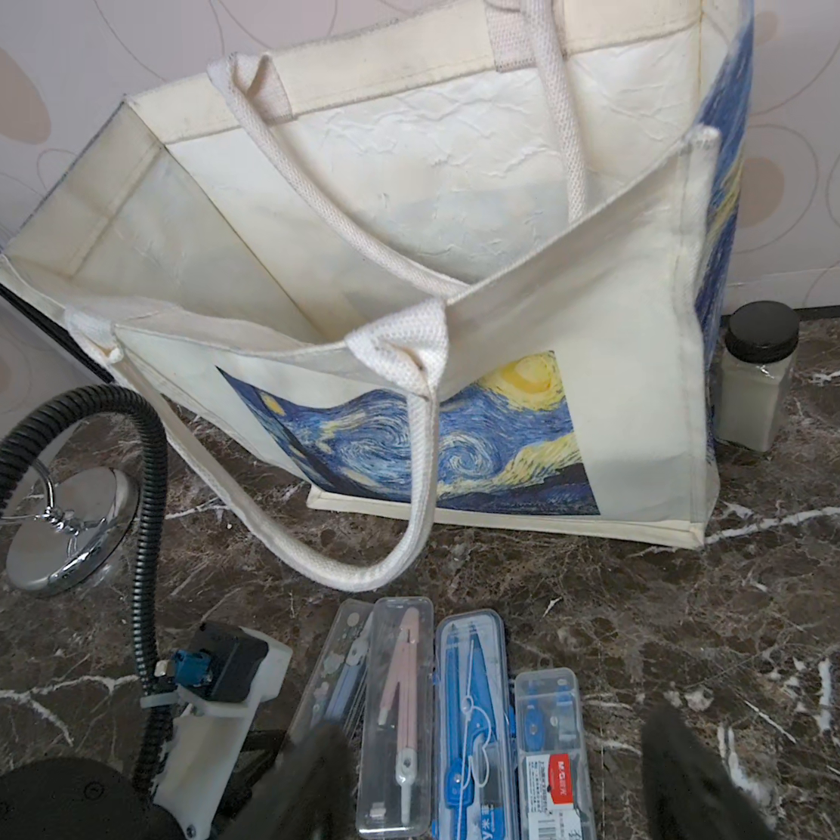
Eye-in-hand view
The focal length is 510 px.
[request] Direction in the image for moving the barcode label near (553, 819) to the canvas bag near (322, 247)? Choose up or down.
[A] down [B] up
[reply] B
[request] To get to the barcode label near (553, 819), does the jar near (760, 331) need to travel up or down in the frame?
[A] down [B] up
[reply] A
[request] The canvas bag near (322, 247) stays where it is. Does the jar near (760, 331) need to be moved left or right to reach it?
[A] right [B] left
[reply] B
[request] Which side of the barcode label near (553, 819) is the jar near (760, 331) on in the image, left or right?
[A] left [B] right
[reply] B
